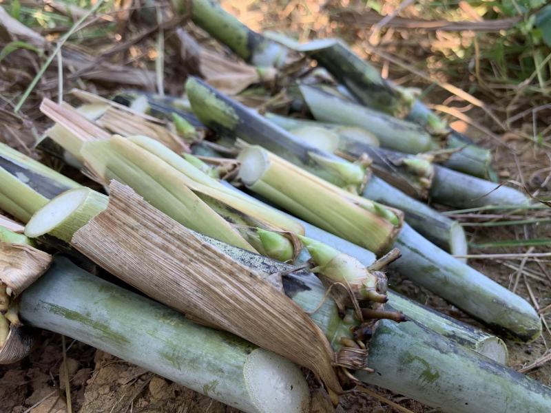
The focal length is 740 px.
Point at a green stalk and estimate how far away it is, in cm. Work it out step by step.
Location: (409, 169)
Edge pixels: (268, 118), (525, 204)
Size in the image = √((525 − 268)² + (204 − 118)²) = 271 px
Actual size ≈ 19.0 cm
Depth = focal length × actual size ÷ size in the image = 740 × 19.0 ÷ 271 = 51.9 cm
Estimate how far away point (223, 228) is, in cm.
40.0
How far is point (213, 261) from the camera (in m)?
0.367
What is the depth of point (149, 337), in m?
0.381
